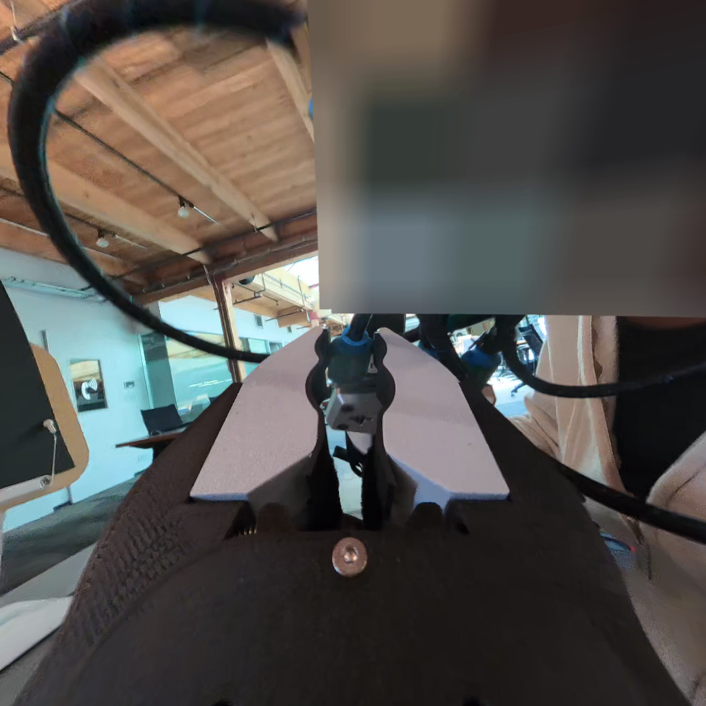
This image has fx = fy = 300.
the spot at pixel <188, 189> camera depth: 3.53 m
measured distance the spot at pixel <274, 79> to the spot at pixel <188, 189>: 1.70 m
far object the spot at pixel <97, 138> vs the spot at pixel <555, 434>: the spot at pixel <97, 138>
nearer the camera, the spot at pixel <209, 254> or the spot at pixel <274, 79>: the spot at pixel <274, 79>
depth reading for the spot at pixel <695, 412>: 0.19 m
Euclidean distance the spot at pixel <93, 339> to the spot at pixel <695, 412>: 6.20 m
